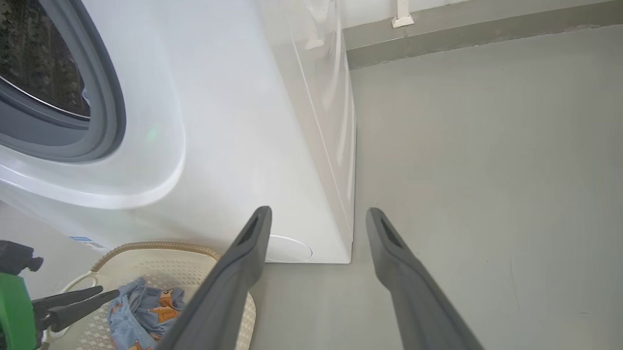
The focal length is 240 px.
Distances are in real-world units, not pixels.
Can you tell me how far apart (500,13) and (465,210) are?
63.0 centimetres

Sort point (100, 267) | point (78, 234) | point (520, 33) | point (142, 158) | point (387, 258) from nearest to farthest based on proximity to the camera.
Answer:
point (387, 258)
point (142, 158)
point (100, 267)
point (78, 234)
point (520, 33)

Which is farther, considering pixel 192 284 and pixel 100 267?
pixel 192 284

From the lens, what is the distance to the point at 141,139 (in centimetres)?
24.7

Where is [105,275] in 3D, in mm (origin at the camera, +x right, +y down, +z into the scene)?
(-353, 176, 393)

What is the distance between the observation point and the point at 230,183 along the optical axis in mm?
251

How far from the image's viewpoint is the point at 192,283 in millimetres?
462

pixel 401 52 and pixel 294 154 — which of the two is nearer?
pixel 294 154

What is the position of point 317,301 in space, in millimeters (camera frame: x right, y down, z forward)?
(9, 198, 366)

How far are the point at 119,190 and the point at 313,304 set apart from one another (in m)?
0.33

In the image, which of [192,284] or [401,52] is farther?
[401,52]

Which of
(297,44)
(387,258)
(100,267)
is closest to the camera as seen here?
(387,258)

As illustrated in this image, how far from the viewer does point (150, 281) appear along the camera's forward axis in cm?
44.0

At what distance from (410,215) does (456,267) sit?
4.09 inches

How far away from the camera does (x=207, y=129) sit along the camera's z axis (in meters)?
0.20

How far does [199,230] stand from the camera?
13.91 inches

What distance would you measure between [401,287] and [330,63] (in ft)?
1.02

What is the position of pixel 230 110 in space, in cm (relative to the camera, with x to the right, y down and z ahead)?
(-6.0, -4.7, 17.8)

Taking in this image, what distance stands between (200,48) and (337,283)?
0.36m

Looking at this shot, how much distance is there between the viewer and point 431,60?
2.291 ft

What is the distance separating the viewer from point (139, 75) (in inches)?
7.37

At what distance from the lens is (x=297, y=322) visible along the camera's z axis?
1.166ft

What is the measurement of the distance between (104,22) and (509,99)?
68.1 centimetres
